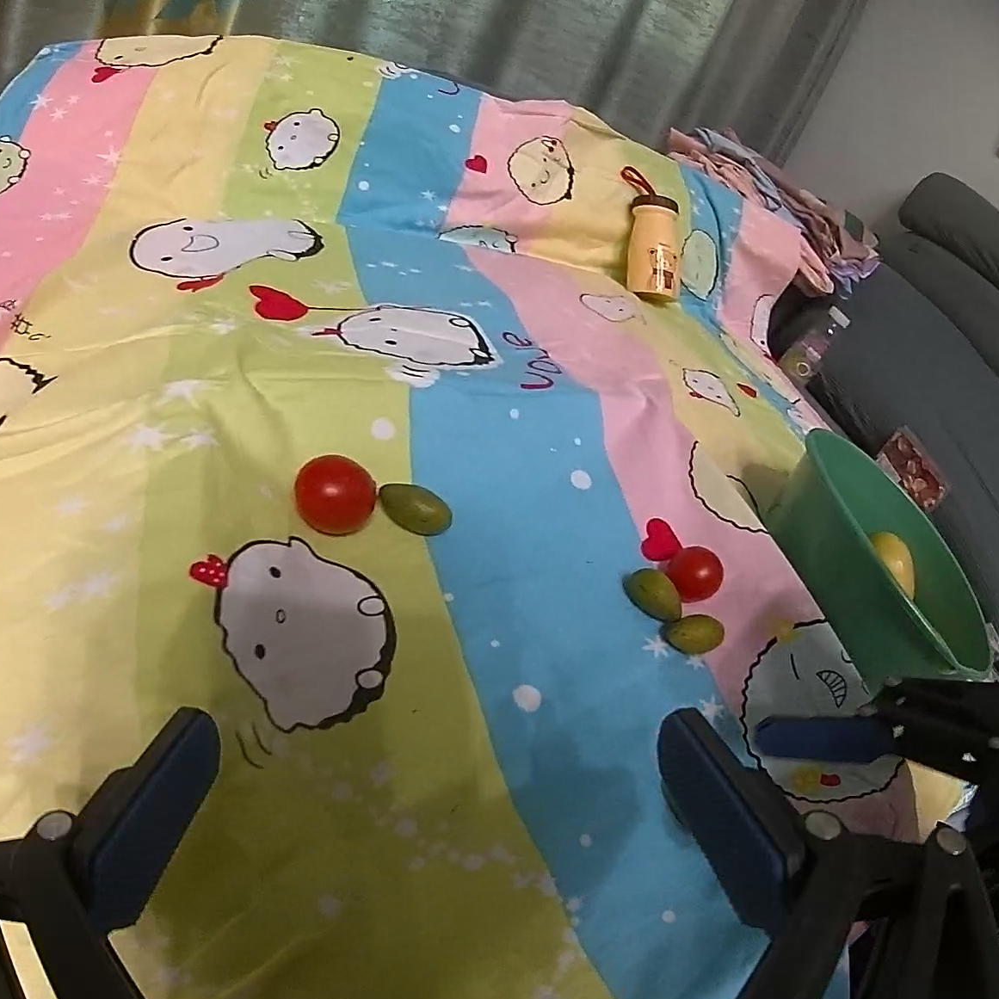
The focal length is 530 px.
If we cropped this photo down to only its right half, would the red tomato at <336, 495> still be in it? Format: JSON
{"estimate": "no"}
If two balls were rolled at equal speed straight from the camera, one to the beige bottle at <656, 246> and one to the red tomato at <336, 495>, which object would be hit first, the red tomato at <336, 495> or the beige bottle at <656, 246>? Format: JSON
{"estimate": "the red tomato"}
To make the red tomato at <336, 495>'s bounding box enclose the beige bottle at <656, 246> as well, do you extend it on the left or right side? Format: JSON
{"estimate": "right"}
In a NumPy image array indexed as img[row, col] with row 0 at the top, is the row index of the beige bottle at <656, 246> larger than that of the red tomato at <336, 495>? Format: JSON
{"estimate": "no"}
If you slide a card upward over the picture from the bottom, which of the red tomato at <336, 495> or the beige bottle at <656, 246> disappears sooner? Format: JSON
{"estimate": "the red tomato"}
To slide the dark green fruit at <650, 588> away from the centre of the photo, which side of it should you push on, left or right? Format: JSON
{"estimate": "left"}
